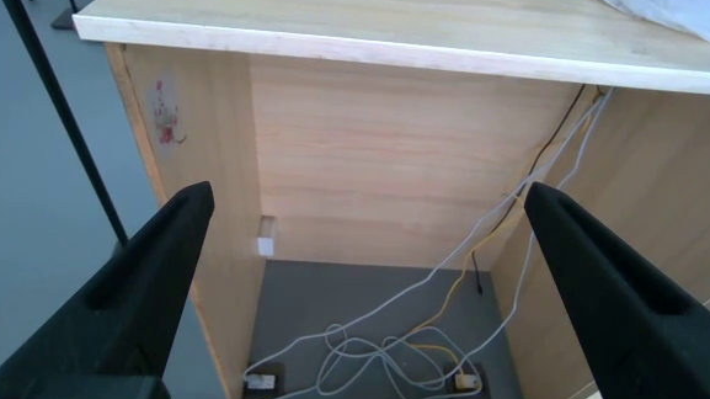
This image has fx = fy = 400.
Question: Which has more distance from the camera: the worktop near (356,31) or pixel (249,301)?
Answer: pixel (249,301)

Question: From the camera's point of view, which is nearer: pixel (198,113) or pixel (95,197)?
Answer: pixel (198,113)

Question: At what distance from the camera does pixel (247,238) appear?
Answer: about 99.2 centimeters

Question: What's the distance to pixel (11,260) from the camera position?
Answer: about 126.4 centimeters

Question: Is pixel (172,44) or is pixel (476,85) the farther one from the camera?
Answer: pixel (476,85)

Question: distance from pixel (249,301) to the worktop near (356,31)?
Answer: about 88.0 centimeters

